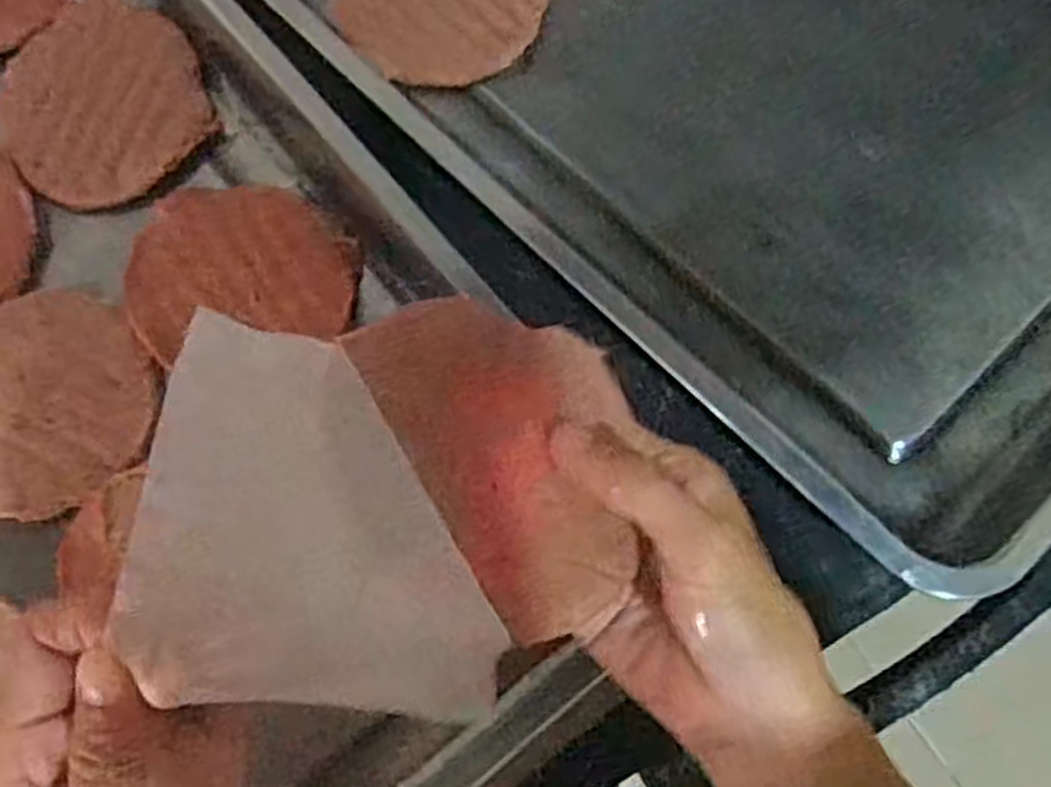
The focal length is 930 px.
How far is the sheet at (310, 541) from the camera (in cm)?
26.2
